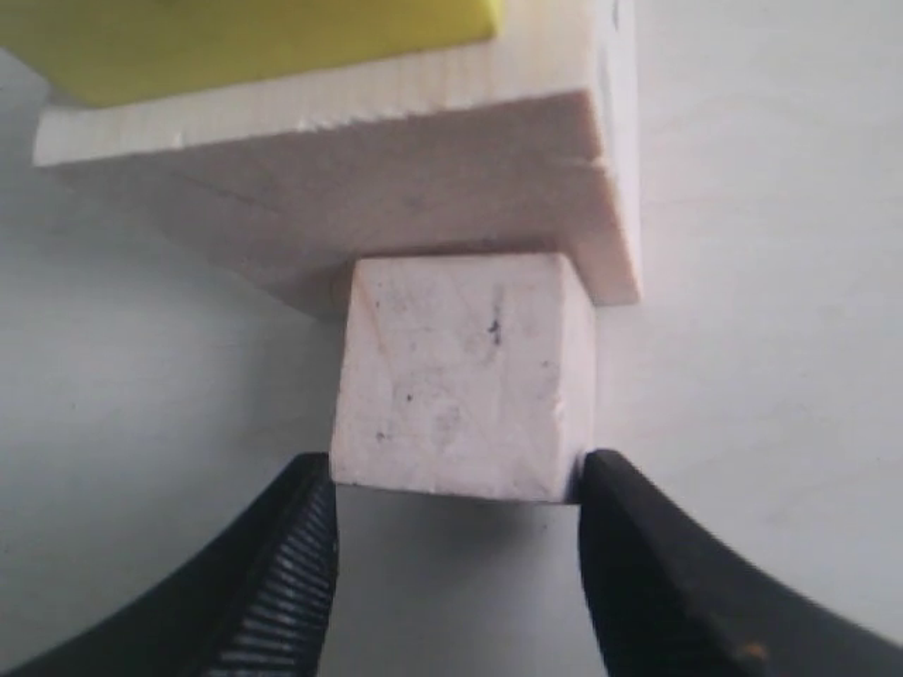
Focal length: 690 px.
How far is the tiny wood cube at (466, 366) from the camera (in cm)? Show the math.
Actual size ≈ 3.8 cm
Edges: (460, 493), (472, 255)
Size in the image = sqrt((472 - 460)^2 + (493 - 255)^2) = 238 px
Distance = focal length * actual size / size in the image = 690 * 3.8 / 238 = 11.0 cm
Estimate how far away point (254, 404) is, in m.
0.172
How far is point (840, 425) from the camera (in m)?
0.129
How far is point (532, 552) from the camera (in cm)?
14.0
